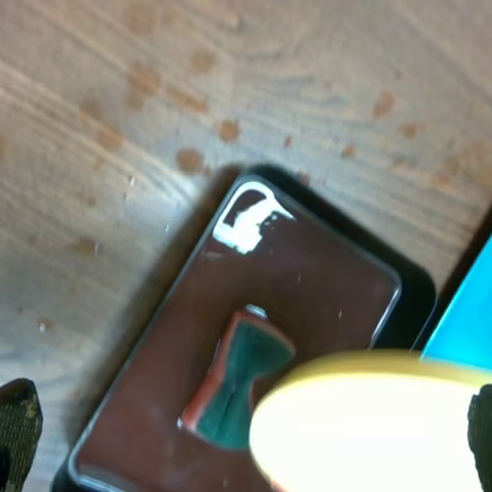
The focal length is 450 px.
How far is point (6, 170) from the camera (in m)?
0.29
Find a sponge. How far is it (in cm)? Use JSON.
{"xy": [256, 353], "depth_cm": 32.7}
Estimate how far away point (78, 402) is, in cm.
31.4
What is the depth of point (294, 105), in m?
0.34
